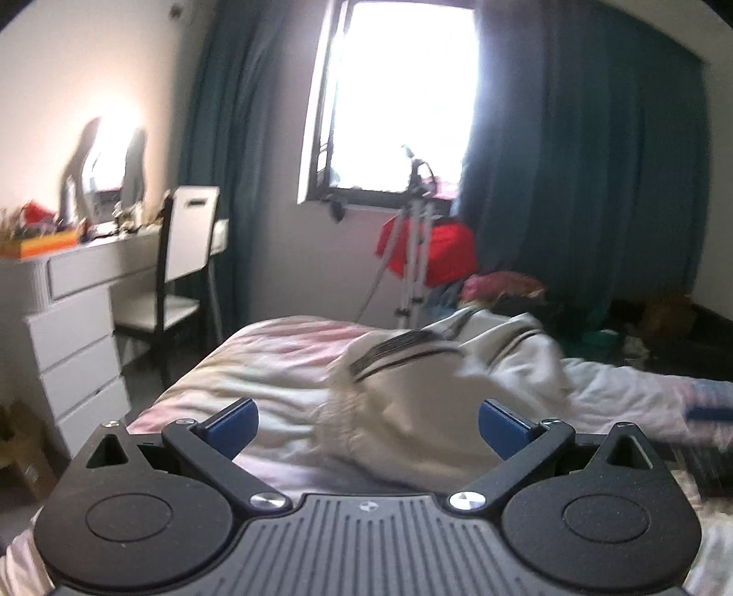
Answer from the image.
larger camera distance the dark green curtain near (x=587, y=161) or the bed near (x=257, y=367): dark green curtain
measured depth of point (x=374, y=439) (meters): 0.37
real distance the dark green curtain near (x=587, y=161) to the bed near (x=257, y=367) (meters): 1.74
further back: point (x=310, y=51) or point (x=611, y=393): point (x=310, y=51)
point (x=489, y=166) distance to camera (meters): 1.46
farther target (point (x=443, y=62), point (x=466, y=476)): point (x=443, y=62)
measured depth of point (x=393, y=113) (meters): 1.62
